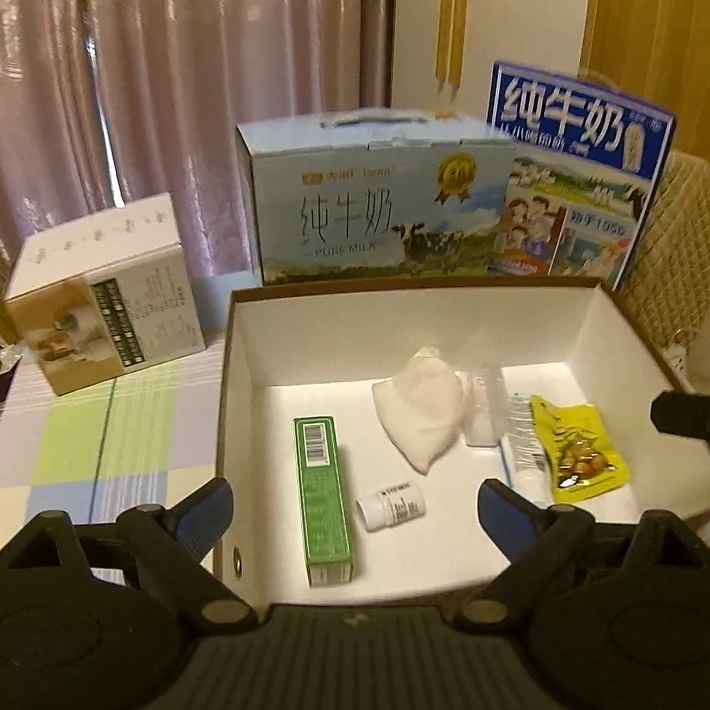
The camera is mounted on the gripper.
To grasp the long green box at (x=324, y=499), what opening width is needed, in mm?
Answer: Close to 30 mm.
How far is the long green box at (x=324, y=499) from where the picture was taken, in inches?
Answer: The depth is 11.2 in.
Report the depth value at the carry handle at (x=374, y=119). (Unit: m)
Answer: The camera is 0.409 m from the carry handle at (x=374, y=119).
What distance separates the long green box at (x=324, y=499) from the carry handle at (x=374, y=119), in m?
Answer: Somewhere around 0.374 m.
